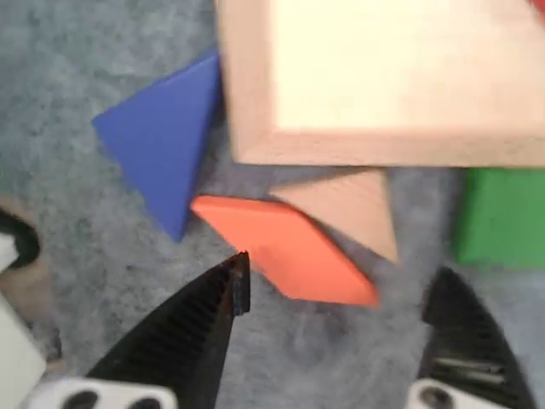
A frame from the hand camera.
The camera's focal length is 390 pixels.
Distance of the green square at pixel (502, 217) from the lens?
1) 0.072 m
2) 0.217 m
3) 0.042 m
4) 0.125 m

4

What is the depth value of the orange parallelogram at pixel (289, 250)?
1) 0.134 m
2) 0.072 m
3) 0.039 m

1

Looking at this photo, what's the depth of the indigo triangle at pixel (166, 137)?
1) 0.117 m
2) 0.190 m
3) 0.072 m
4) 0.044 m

1

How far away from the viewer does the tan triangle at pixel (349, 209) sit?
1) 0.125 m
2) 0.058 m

1

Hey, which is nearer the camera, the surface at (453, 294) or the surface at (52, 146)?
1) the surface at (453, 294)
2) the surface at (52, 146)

1

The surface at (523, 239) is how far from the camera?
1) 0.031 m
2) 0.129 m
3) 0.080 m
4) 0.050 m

2

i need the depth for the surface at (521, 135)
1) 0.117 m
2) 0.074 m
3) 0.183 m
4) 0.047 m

1

